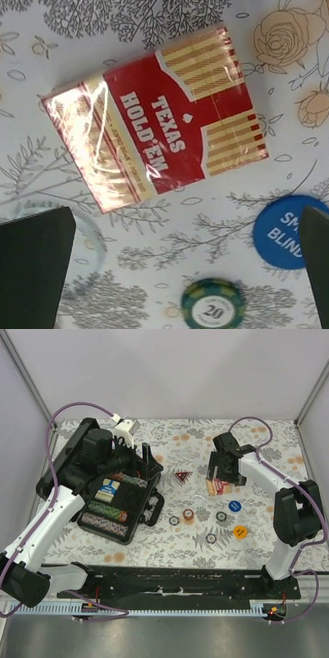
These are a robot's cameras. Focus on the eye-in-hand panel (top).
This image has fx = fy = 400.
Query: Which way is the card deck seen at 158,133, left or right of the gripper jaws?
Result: The side of the gripper that the card deck seen at 158,133 is on is the left.
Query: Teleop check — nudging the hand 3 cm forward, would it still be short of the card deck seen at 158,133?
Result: yep
